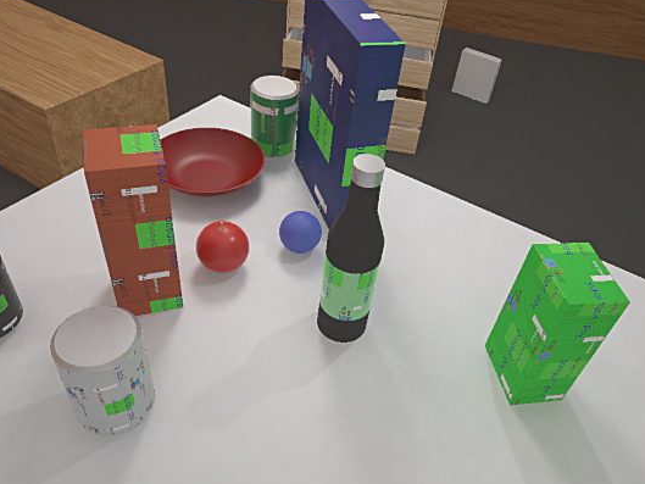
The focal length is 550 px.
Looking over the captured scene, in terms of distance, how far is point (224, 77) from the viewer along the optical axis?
2.398m

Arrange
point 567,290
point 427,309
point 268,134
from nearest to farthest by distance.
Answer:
point 567,290 → point 427,309 → point 268,134

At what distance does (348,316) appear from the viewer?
1.994 feet

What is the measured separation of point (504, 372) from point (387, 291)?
0.579 ft

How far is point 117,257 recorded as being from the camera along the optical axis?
1.895ft

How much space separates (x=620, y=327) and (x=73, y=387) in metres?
0.636

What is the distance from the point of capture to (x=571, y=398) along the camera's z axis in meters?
0.608

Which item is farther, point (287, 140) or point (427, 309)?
point (287, 140)

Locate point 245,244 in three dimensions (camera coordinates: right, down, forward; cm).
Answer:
(-9.5, 0.3, 68.4)

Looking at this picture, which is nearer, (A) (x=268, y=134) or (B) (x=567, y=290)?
(B) (x=567, y=290)

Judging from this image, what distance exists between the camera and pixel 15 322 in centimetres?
61.0

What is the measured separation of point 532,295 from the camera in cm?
54.2

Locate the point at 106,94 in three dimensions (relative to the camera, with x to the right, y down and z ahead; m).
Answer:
(-0.621, -0.425, 1.619)

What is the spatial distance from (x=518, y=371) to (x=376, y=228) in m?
0.218

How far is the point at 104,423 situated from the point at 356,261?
281mm

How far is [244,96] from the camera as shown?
2.289 metres

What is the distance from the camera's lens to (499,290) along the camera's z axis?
72.4 cm

